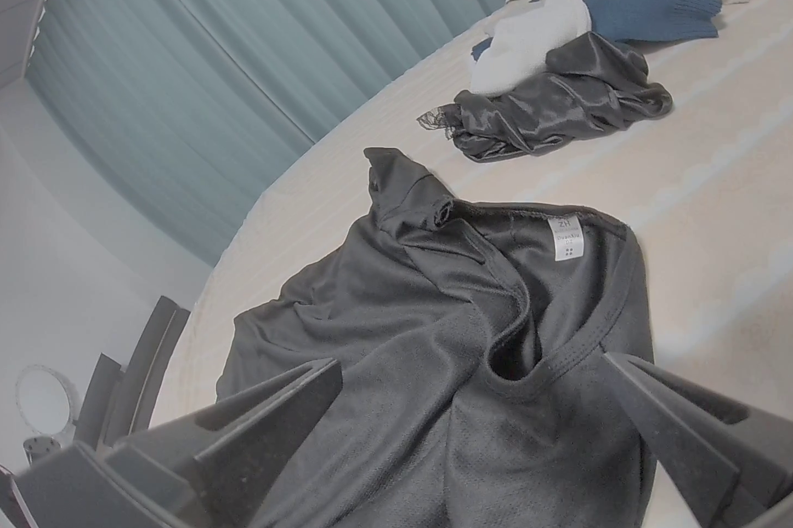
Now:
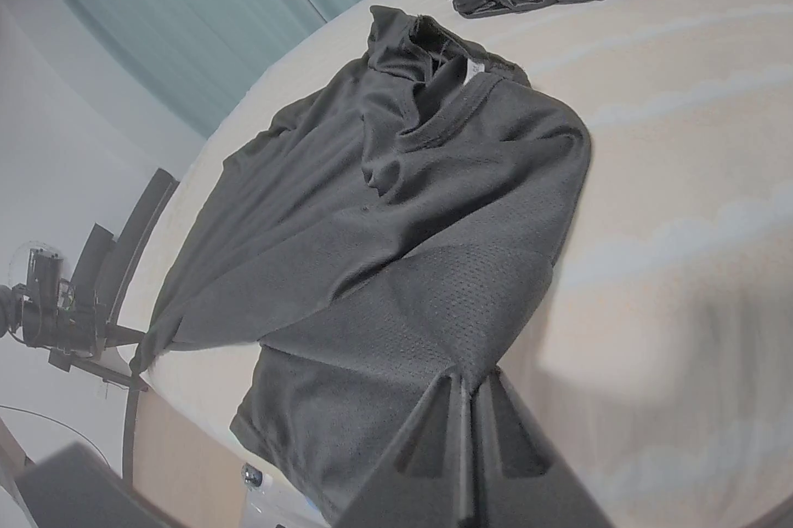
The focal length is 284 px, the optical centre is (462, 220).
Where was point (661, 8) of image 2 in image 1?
[695, 135]
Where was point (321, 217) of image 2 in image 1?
[387, 462]
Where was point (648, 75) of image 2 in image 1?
[721, 251]
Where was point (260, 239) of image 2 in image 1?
[310, 466]
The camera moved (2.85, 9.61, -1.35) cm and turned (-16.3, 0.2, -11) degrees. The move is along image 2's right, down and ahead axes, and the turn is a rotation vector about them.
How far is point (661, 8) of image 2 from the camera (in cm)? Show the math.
In image 1: (695, 135)
Lens distortion: too large to triangulate
Estimated depth: about 16.9 cm
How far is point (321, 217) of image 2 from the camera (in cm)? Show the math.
In image 1: (387, 462)
Lens distortion: too large to triangulate
Estimated depth: about 19.0 cm
